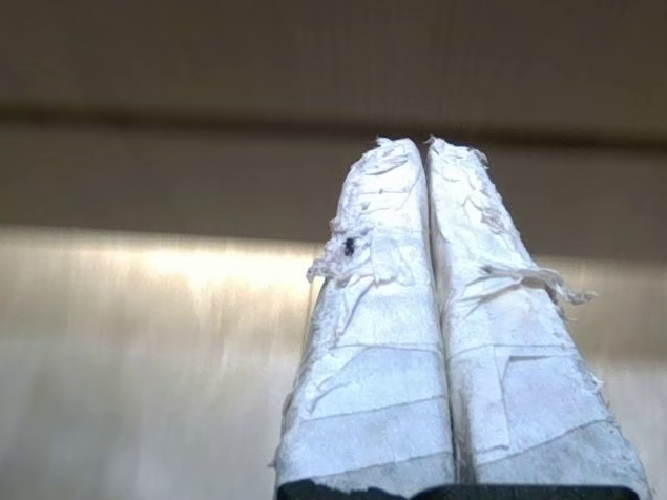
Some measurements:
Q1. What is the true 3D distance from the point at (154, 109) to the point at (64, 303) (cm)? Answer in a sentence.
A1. As the crow flies, the point at (154, 109) to the point at (64, 303) is 58.9 cm.

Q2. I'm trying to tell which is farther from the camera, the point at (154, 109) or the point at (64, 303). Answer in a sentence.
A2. Of the pair the point at (154, 109) and the point at (64, 303), the one farther out is the point at (64, 303).

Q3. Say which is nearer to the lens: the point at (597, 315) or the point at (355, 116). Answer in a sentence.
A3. Comparing the point at (597, 315) and the point at (355, 116), the smaller distance from the camera belongs to the point at (355, 116).

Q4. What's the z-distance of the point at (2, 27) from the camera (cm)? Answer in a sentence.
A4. The point at (2, 27) sits 54.4 cm from the camera.

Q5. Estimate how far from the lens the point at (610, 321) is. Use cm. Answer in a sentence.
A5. The point at (610, 321) lies at roughly 105.5 cm from the camera.

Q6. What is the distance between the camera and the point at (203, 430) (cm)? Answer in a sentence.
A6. The point at (203, 430) is at a depth of 101.6 cm.

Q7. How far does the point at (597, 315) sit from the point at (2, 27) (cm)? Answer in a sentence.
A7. The segment joining the point at (2, 27) and the point at (597, 315) has a length of 89.4 cm.

